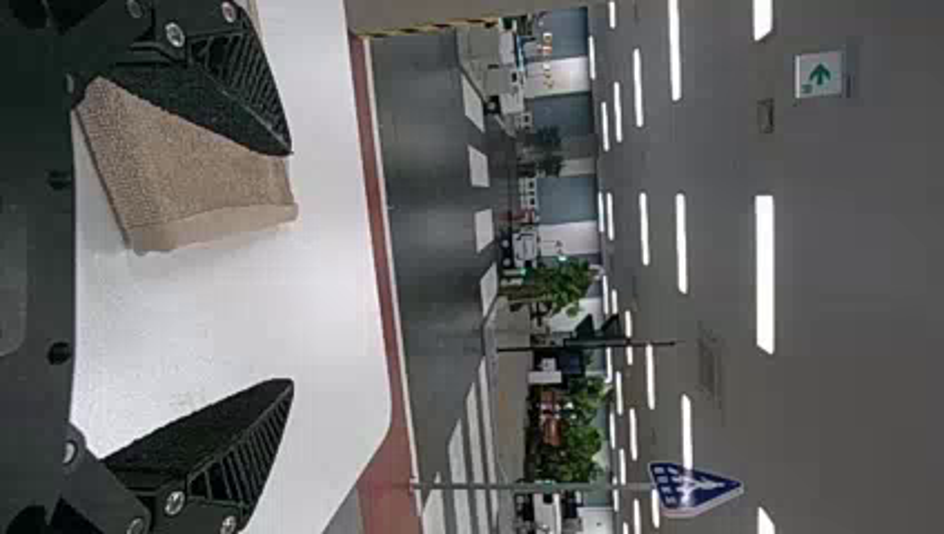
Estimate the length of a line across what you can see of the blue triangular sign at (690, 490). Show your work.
Actual size ≈ 47.7 cm
Opposite edges: (657, 490), (742, 490)
Size in the image = 742 - 657 = 85 px
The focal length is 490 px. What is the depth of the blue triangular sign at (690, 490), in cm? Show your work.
Distance = focal length * actual size / size in the image = 490 * 47.7 / 85 = 275.0 cm
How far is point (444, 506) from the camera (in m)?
3.978
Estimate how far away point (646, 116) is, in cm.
794.0
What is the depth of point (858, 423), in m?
2.797
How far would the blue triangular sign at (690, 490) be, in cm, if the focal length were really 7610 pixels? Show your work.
Distance = focal length * actual size / size in the image = 7610 * 47.7 / 85 = 4270.6 cm
